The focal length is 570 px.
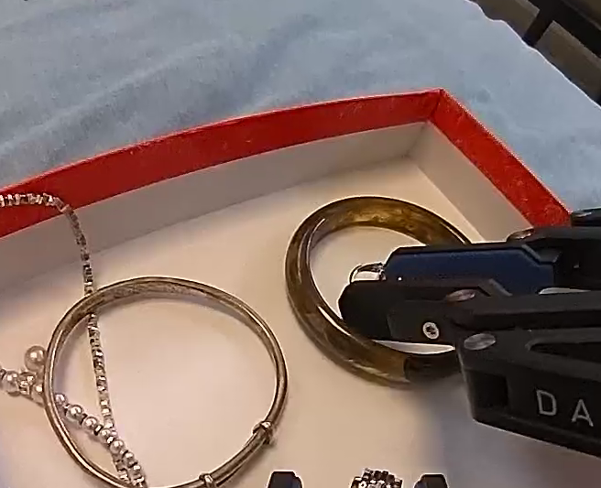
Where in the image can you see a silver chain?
[89,289]

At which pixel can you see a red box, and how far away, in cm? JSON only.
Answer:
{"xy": [180, 145], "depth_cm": 17.3}

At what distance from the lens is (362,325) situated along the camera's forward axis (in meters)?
0.17

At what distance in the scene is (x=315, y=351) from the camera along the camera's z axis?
0.17 m

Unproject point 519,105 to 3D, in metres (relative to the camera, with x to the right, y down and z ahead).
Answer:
(0.126, -0.085, 0.309)

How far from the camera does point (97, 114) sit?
0.716 ft

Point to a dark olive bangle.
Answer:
[318, 308]

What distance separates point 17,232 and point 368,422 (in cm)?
11.9

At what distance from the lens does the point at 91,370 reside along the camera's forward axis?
0.15 meters

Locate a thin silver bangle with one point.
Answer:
[167, 385]

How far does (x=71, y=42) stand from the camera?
251mm

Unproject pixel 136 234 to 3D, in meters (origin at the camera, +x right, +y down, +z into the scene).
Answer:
(-0.054, -0.004, 0.182)

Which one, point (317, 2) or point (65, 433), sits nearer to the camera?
point (65, 433)

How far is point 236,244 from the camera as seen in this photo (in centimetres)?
19.3

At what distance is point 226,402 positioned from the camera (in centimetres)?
15.6

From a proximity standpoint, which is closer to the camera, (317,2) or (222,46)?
(222,46)

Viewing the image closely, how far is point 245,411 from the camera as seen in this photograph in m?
0.16

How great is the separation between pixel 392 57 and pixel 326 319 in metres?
0.19

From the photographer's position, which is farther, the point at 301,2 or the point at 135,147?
the point at 301,2

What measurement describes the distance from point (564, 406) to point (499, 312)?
0.03m

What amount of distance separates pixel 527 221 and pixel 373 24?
0.18 m
